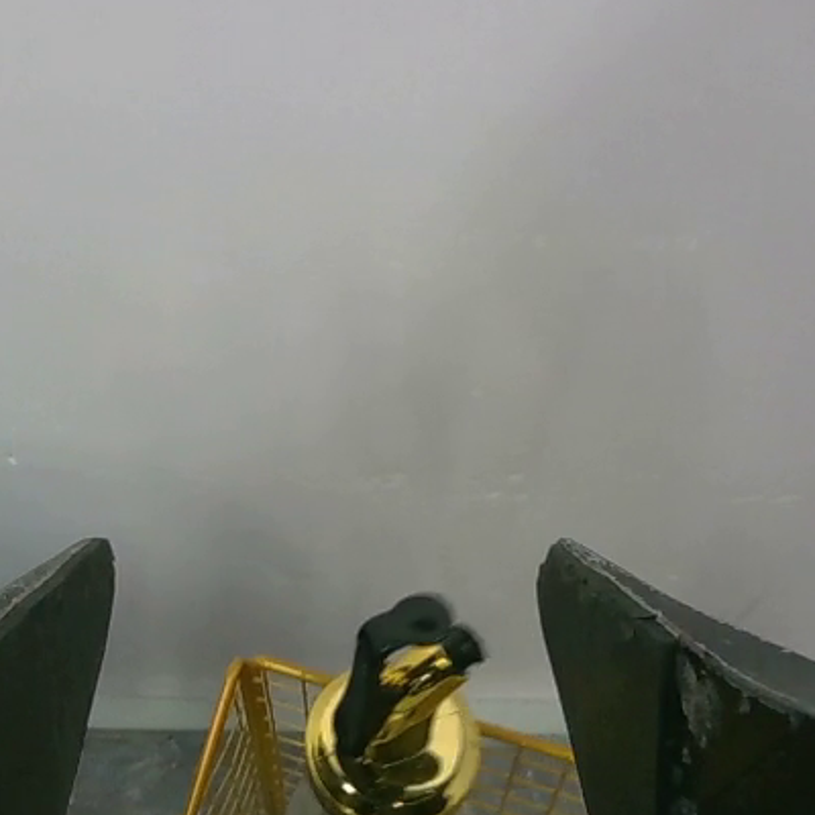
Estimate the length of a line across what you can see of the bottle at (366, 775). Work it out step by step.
Actual size ≈ 3.1 cm
Endpoints: (306, 764), (466, 795)
Apparent size = √((466 - 306)² + (795 - 764)²) = 163 px
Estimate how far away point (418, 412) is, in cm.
34.1
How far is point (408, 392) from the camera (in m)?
0.333
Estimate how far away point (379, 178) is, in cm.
26.8
